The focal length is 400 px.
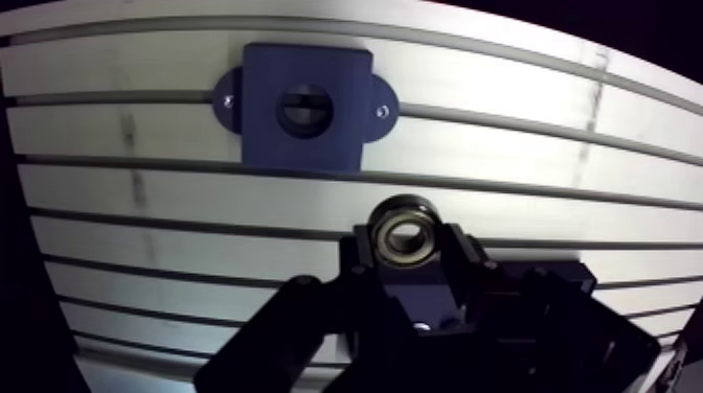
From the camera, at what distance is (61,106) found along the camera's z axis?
24.4 centimetres

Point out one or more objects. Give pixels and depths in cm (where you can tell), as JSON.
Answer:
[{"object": "bearing", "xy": [405, 232]}, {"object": "blue housing", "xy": [302, 103], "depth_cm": 25.6}]

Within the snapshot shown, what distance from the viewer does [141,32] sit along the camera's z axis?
0.744ft

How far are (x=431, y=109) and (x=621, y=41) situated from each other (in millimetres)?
172

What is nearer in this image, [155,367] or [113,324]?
[113,324]

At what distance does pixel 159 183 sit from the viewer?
27.7cm

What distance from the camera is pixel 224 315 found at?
1.098 feet

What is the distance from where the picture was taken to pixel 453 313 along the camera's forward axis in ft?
1.09

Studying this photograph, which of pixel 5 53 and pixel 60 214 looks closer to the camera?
pixel 5 53

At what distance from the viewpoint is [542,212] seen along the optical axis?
29.9cm

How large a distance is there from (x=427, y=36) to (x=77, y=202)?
295 mm

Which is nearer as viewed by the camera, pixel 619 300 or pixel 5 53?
pixel 5 53

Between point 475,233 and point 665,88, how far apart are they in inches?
8.64

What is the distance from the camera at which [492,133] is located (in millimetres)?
267

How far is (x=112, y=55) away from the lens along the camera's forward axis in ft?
0.76

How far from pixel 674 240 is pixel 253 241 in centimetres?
43.5

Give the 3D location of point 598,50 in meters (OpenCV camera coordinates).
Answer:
(0.196, -0.112, 0.238)

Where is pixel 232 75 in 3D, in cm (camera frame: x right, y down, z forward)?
(-6.4, -7.8, 23.5)
